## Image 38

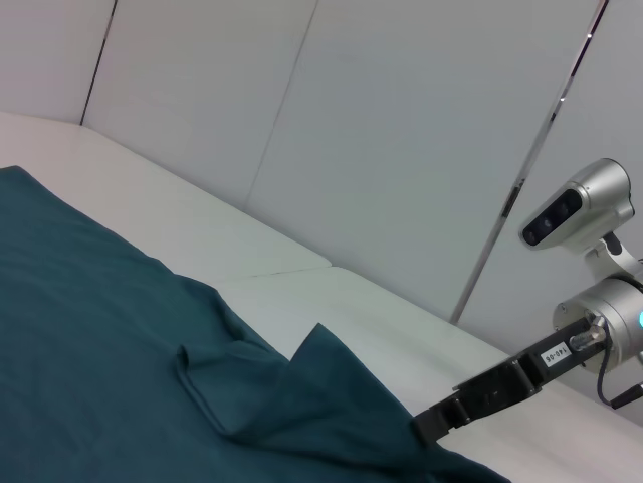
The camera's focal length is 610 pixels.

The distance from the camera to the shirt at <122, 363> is 0.43 m.
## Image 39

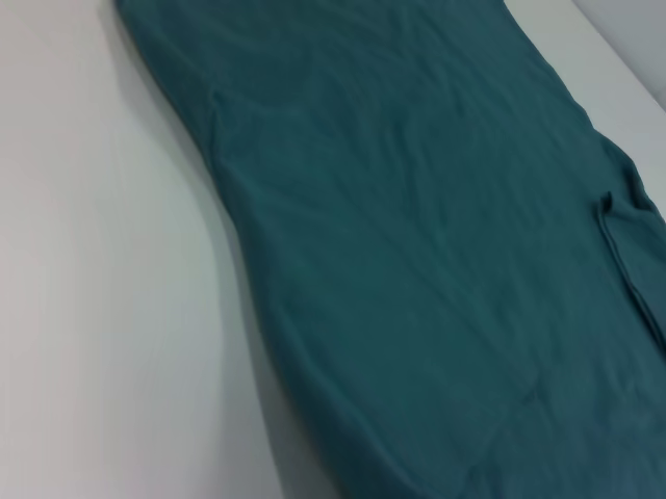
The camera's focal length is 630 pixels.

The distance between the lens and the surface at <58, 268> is 0.22 m.
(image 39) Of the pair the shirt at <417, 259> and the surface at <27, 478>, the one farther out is the shirt at <417, 259>.
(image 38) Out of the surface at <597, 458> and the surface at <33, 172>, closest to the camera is the surface at <597, 458>.
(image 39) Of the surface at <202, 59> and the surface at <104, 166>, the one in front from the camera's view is the surface at <104, 166>.
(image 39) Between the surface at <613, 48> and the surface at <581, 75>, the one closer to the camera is the surface at <581, 75>.
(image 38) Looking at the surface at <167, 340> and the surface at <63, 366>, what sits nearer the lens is the surface at <63, 366>.
